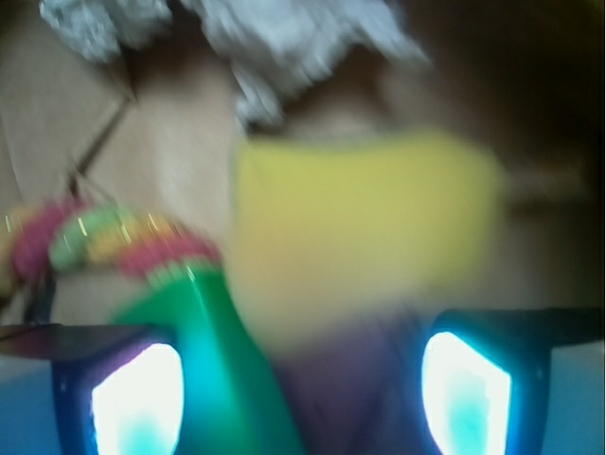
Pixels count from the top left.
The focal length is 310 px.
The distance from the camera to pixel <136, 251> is 0.08m.
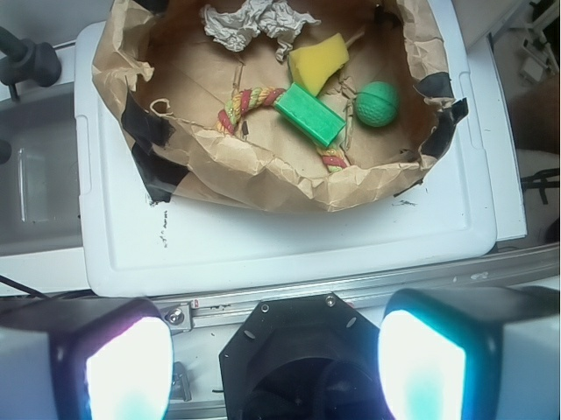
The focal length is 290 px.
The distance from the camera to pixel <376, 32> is 0.27m.
